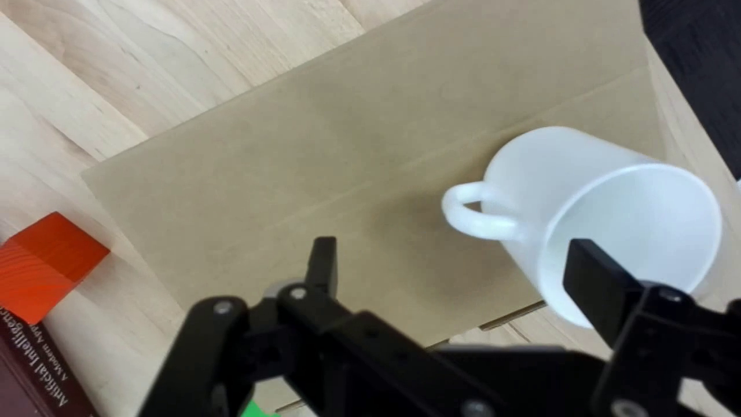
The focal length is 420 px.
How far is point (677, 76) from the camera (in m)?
1.22
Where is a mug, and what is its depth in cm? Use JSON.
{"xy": [569, 187], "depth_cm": 17.1}
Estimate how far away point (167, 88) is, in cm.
30.5
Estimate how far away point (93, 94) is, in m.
0.30
